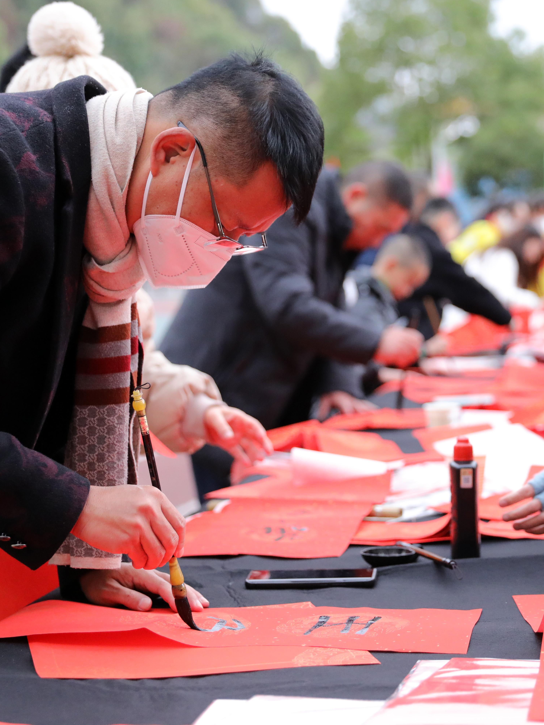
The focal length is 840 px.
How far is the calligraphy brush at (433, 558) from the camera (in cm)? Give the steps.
Edges: (398, 541), (462, 575)
Physical size across the line of sight: about 11.8 cm
Size in the image = sqrt((462 - 398)^2 + (575 - 541)^2) = 72 px
Depth = focal length * physical size / size in the image = 840 * 11.8 / 72 = 137.7 cm
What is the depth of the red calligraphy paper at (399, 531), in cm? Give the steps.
Edges: (355, 534), (446, 527)
Physical size across the line of sight: about 16.7 cm
Size in the image = sqrt((446 - 355)^2 + (534 - 527)^2) = 91 px
Depth = focal length * physical size / size in the image = 840 * 16.7 / 91 = 154.2 cm
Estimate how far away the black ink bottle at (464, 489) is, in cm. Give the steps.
Edges: (463, 436), (465, 557)
Physical size across the line of sight: about 20.4 cm
Size in the image = sqrt((465 - 463)^2 + (557 - 436)^2) = 121 px
Depth = focal length * physical size / size in the image = 840 * 20.4 / 121 = 141.6 cm
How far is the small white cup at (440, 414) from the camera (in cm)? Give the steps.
Edges: (424, 413), (461, 413)
Physical size across the line of sight: about 10.9 cm
Size in the image = 461 - 424 = 37 px
Depth = focal length * physical size / size in the image = 840 * 10.9 / 37 = 247.5 cm
